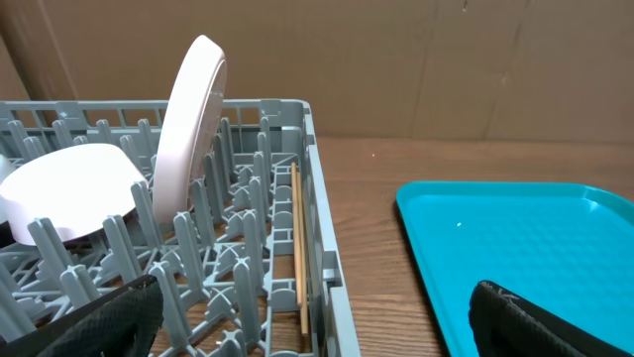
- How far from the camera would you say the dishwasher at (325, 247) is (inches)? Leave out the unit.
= 8
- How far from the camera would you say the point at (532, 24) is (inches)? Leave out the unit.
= 20
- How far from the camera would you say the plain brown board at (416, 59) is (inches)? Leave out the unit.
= 22
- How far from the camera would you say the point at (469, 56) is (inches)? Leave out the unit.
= 21
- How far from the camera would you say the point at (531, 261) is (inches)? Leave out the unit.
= 13
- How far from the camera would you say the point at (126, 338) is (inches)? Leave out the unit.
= 3
